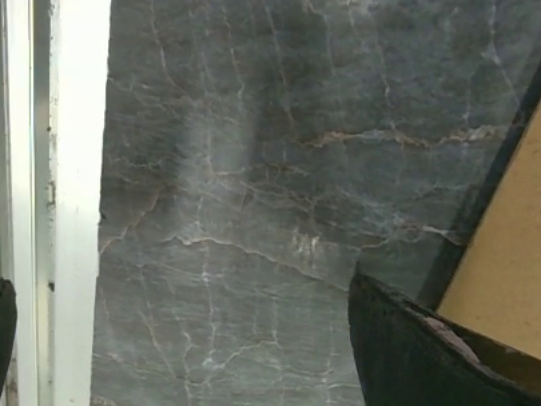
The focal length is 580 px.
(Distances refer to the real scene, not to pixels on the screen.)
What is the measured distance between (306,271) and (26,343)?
0.470 feet

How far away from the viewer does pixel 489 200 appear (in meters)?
0.139

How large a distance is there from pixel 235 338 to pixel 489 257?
0.241 feet

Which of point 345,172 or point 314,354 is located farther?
point 314,354

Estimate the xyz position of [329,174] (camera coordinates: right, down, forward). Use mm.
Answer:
(14, -7, 145)

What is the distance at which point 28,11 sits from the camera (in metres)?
0.170

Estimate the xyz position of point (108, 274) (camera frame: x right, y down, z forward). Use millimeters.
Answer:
(-50, 22, 174)

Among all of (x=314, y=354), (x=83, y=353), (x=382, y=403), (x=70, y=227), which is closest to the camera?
(x=382, y=403)

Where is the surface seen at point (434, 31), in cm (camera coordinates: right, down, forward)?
(3.3, -3.6, 12.7)

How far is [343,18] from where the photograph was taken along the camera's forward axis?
129mm

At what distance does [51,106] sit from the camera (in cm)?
18.0

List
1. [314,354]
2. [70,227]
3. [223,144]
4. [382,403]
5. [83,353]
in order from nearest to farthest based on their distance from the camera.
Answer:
[382,403], [223,144], [314,354], [70,227], [83,353]

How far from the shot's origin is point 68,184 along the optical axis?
0.182 meters

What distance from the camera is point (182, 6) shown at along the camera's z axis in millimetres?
136

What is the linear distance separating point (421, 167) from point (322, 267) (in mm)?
37

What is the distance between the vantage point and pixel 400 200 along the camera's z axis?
0.471ft

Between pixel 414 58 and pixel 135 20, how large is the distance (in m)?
0.066

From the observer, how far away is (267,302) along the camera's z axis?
0.539 ft

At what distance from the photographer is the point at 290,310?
0.164 m

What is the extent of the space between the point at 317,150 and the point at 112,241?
0.068 metres

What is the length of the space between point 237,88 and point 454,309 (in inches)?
3.04

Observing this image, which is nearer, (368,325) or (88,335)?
(368,325)

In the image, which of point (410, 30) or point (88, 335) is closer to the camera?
point (410, 30)
